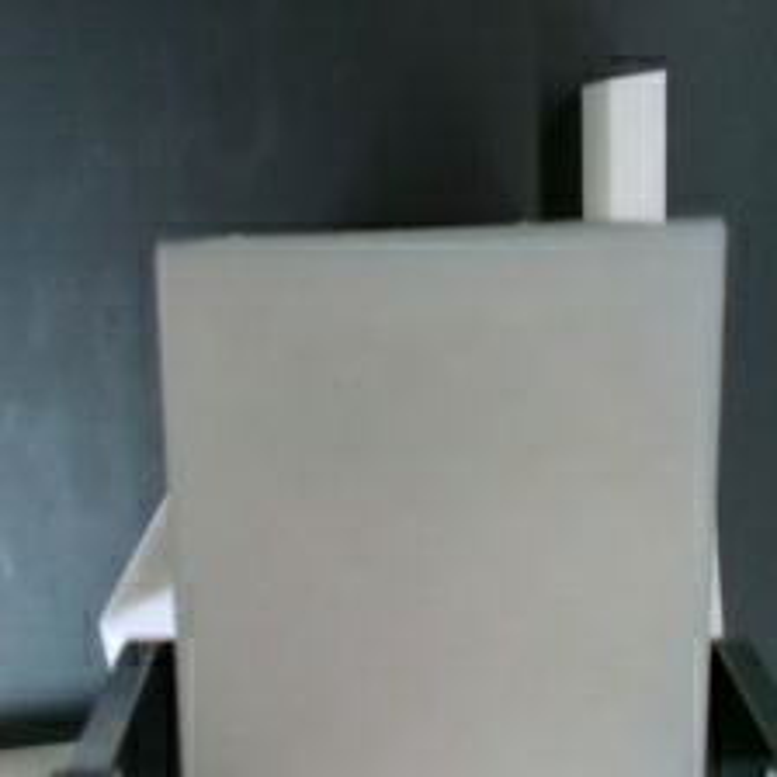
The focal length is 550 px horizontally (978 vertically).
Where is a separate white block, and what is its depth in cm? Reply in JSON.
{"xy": [626, 119], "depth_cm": 20.1}
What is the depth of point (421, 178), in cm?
23.1
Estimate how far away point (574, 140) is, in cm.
23.0
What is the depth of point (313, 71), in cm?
22.5
